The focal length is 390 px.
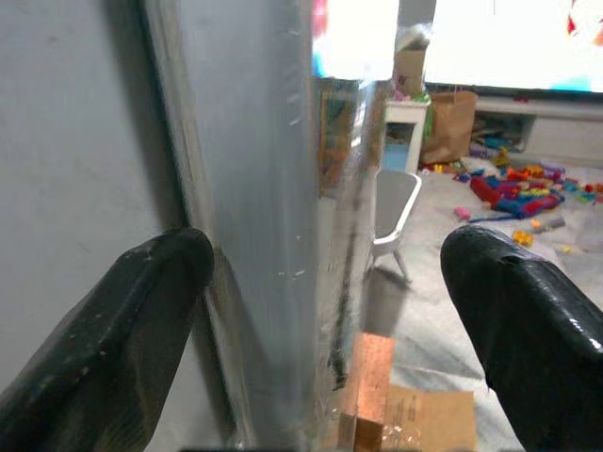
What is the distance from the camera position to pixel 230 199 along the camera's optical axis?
98mm

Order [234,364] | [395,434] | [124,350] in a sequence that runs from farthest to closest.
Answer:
1. [395,434]
2. [234,364]
3. [124,350]

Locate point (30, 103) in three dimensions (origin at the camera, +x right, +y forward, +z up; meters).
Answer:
(-0.058, 0.080, 0.026)

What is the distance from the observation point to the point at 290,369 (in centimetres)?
12.5

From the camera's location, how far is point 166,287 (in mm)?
73

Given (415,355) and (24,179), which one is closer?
(24,179)

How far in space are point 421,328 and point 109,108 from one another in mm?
1047

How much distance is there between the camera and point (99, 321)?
0.06 meters

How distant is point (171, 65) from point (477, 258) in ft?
0.25

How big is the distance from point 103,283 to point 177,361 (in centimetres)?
2.5

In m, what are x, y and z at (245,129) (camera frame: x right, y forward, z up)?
(-0.014, 0.088, 0.023)

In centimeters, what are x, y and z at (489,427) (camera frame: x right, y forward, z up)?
(42.9, 89.0, -46.7)

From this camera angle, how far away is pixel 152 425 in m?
0.07

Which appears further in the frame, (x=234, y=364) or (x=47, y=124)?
(x=234, y=364)

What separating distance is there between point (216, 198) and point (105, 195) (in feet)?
0.09

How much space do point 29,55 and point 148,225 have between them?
43 millimetres

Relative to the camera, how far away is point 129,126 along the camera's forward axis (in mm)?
86

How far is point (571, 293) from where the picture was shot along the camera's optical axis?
6.5 cm

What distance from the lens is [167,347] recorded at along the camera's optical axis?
74 millimetres

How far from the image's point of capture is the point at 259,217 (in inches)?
3.92

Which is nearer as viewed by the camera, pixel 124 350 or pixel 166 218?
pixel 124 350

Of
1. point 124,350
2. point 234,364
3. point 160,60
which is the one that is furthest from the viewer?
point 234,364
